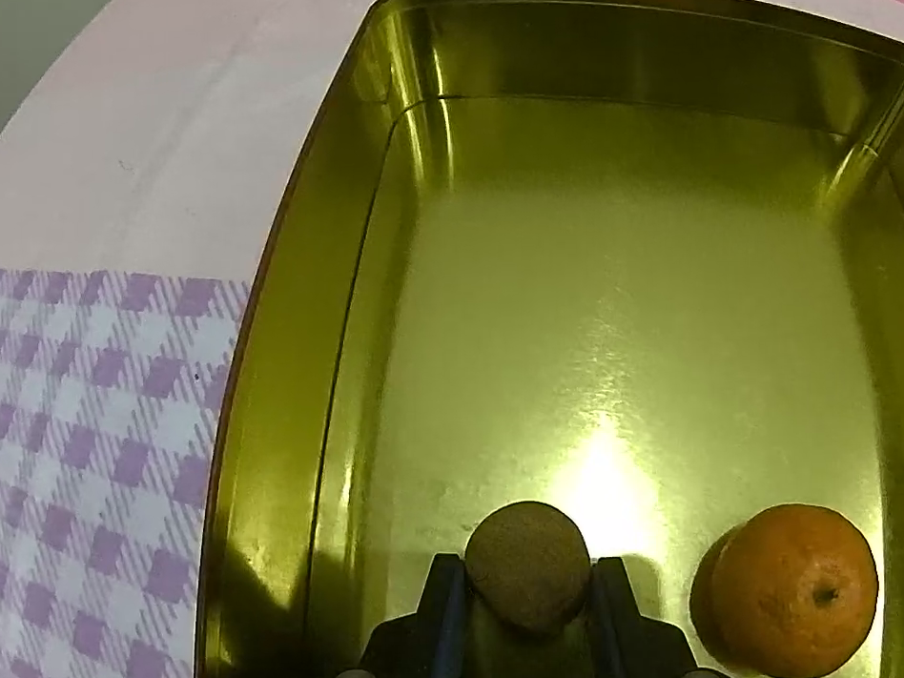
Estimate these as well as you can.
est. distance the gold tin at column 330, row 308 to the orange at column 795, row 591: 4.7 inches
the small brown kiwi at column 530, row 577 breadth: 1.0 inches
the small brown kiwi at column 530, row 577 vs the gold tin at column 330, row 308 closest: the small brown kiwi
